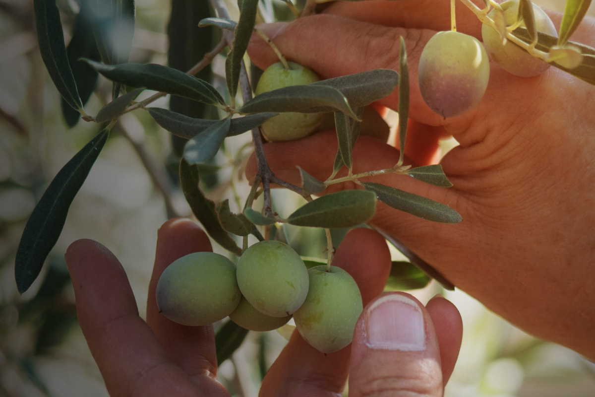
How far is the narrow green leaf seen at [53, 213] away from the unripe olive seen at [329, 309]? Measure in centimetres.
7.9 cm.
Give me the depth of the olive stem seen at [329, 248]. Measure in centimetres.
14.9 cm.
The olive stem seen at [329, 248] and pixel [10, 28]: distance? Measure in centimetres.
14.8 cm.
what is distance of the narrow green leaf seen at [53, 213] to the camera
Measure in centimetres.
15.2 cm.
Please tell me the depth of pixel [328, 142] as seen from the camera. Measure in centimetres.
18.8 cm.
